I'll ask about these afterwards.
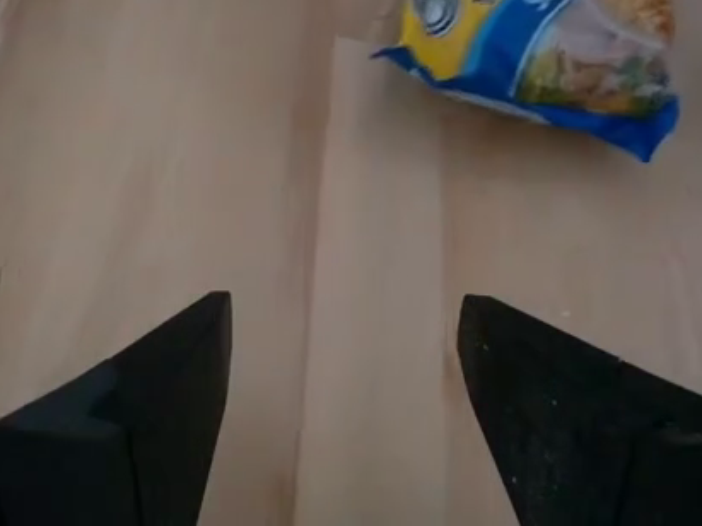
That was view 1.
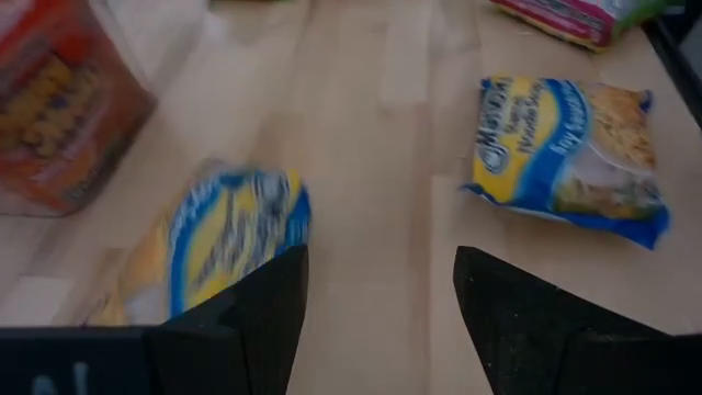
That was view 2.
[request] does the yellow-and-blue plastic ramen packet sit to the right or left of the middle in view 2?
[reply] right
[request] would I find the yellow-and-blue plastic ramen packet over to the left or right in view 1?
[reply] right
